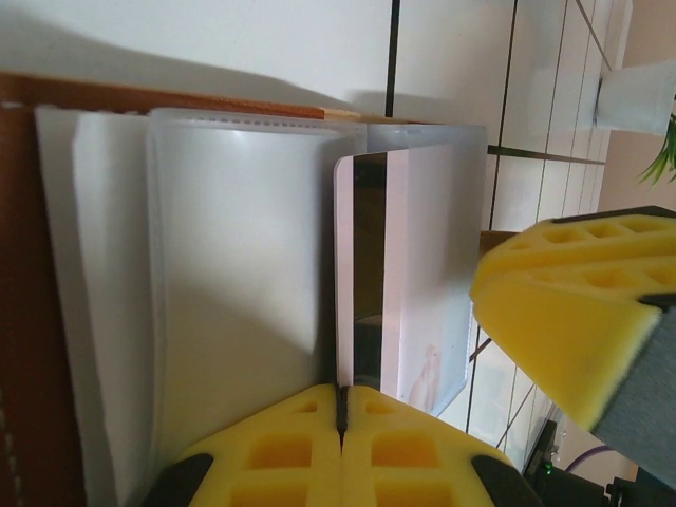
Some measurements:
<question>Tell me if the spot at (562, 379) is nearer to the camera than 7.7 centimetres.</question>
<answer>No.</answer>
<question>distance from camera to the spot at (604, 267)?</question>
<answer>10.6 centimetres.</answer>
<question>Distance of the spot at (444, 429) from the lens?</question>
<answer>7.1 centimetres.</answer>
<question>How long would a straight line from the spot at (562, 379) to the pale credit card located at (423, 275) be?</question>
<answer>4.2 centimetres.</answer>
<question>Nearer to camera: the spot at (219, 175), or the pale credit card located at (423, 275)?</question>
<answer>The spot at (219, 175).</answer>
<question>How much distance lies between the spot at (671, 275) and the spot at (604, 267), point to point?</question>
<answer>1.4 centimetres.</answer>
<question>Estimate the distance between the camera and the spot at (548, 78).</question>
<answer>24.2 centimetres.</answer>
<question>Please report the distance between the lens and the spot at (671, 275).</question>
<answer>9.9 centimetres.</answer>
